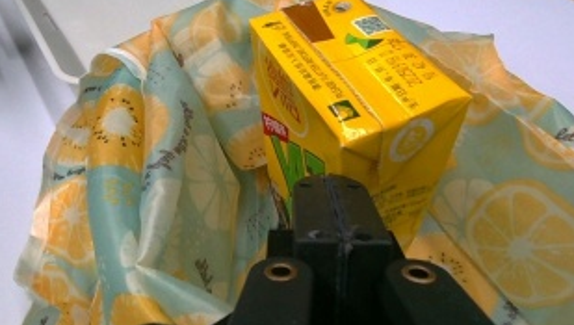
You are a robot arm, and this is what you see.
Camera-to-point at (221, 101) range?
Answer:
7.1 inches
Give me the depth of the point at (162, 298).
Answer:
4.0 inches
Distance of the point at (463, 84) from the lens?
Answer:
6.9 inches
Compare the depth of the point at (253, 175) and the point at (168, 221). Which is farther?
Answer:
the point at (253, 175)
